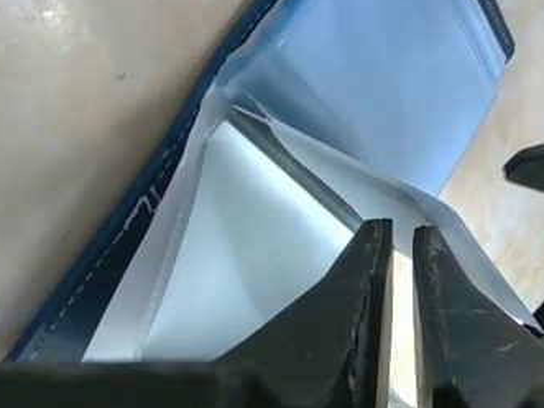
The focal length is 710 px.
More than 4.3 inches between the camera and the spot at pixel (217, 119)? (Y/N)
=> Y.
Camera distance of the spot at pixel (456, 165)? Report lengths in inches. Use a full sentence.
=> From where the picture was taken, the spot at pixel (456, 165) is about 9.2 inches away.
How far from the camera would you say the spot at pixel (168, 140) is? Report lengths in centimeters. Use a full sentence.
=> The distance from the camera to the spot at pixel (168, 140) is 16.3 centimeters.
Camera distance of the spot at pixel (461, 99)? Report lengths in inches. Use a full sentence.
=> In this image, the depth of the spot at pixel (461, 99) is roughly 8.8 inches.
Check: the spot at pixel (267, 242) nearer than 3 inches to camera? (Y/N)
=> N.
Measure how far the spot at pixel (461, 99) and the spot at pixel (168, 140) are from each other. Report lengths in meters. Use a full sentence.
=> The direct distance between the spot at pixel (461, 99) and the spot at pixel (168, 140) works out to 0.104 meters.
